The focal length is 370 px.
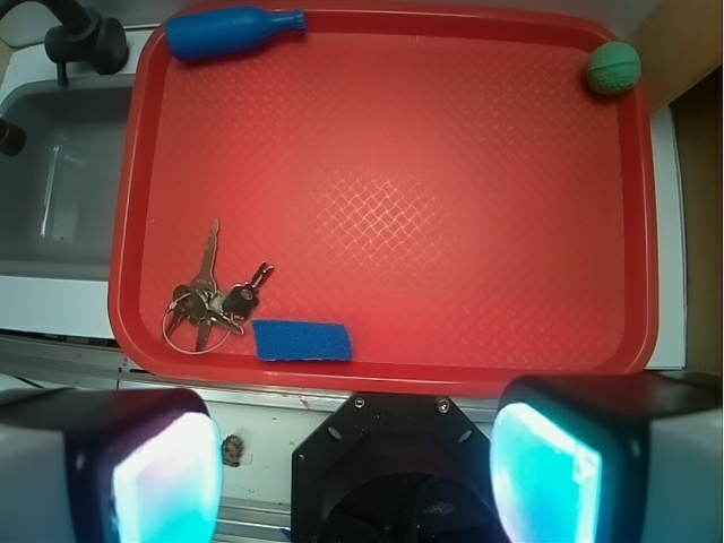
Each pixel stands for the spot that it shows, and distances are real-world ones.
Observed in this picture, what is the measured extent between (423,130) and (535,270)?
14.1 centimetres

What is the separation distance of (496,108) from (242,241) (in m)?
0.23

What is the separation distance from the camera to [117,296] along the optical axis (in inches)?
11.30

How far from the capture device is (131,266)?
295 mm

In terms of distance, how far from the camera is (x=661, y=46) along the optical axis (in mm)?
253

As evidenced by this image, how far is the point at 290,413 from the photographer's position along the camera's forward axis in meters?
0.29

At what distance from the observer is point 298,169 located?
0.982 ft

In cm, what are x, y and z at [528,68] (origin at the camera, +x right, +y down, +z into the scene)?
(15.4, -17.4, 29.8)

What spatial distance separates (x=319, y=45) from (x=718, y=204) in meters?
0.34

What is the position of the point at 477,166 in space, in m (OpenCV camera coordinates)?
(0.106, -0.087, 0.293)

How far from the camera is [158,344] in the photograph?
293 millimetres

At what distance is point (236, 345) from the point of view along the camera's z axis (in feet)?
0.94

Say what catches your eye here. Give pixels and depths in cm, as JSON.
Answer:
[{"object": "silver keys", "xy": [208, 304], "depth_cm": 28.6}]

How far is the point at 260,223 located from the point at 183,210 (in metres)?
0.07

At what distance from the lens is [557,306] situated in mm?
279
